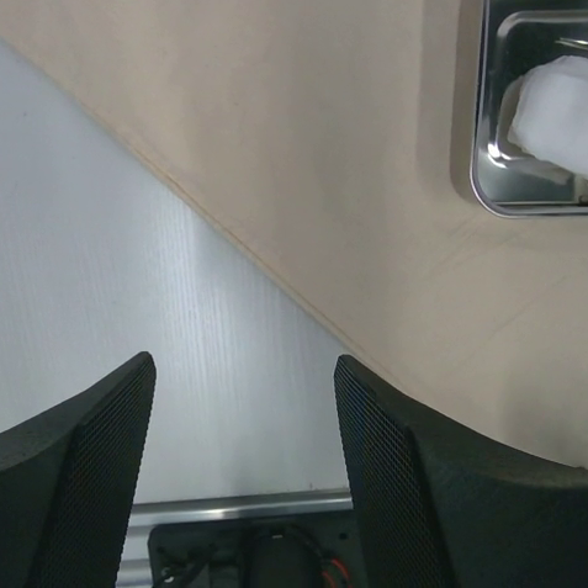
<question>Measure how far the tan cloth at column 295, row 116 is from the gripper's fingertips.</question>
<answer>Something like 21.5 centimeters.</answer>
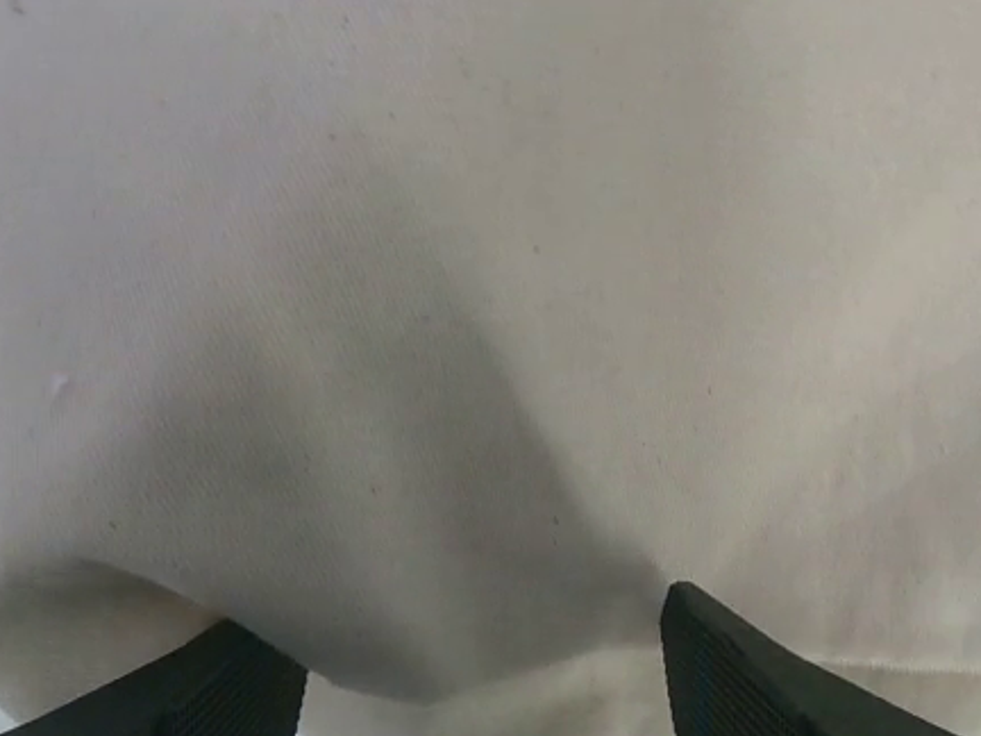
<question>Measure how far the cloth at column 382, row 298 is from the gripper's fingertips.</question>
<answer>Something like 5.3 centimeters.</answer>
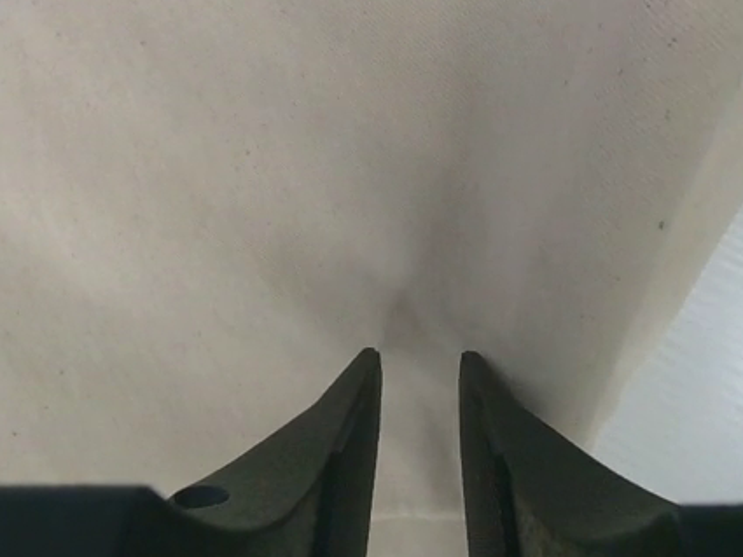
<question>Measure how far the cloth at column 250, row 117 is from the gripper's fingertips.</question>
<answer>Something like 6.9 centimeters.</answer>
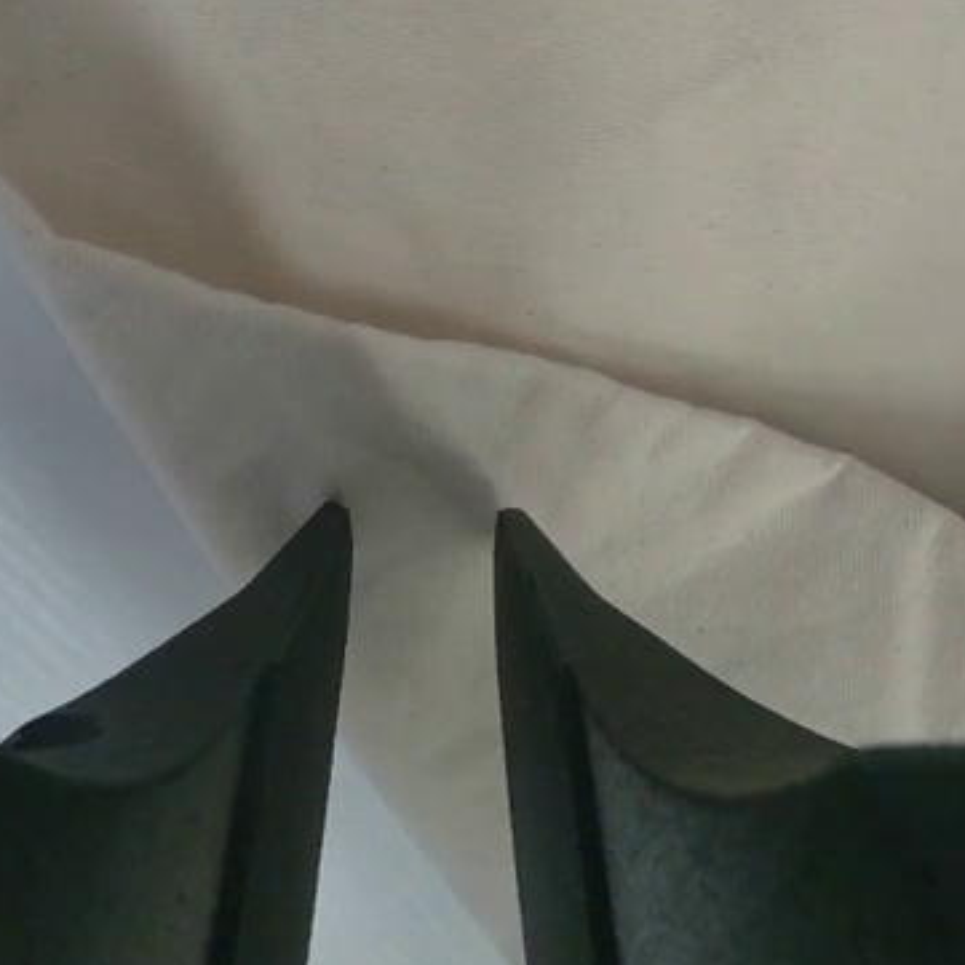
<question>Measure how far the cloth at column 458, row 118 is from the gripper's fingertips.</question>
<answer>Something like 5.7 centimeters.</answer>
